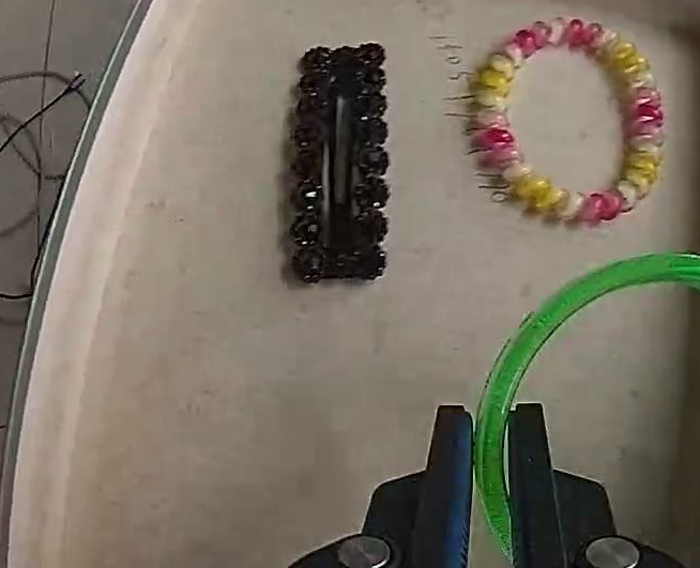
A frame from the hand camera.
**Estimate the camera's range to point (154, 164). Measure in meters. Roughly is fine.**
0.22 m.

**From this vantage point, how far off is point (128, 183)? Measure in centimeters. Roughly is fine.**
22 cm.

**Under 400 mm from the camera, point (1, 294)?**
No.

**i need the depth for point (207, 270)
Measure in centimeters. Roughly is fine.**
21 cm.

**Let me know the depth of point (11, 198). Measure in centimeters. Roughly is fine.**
85 cm.

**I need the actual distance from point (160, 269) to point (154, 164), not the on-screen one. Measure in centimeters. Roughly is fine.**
4 cm.

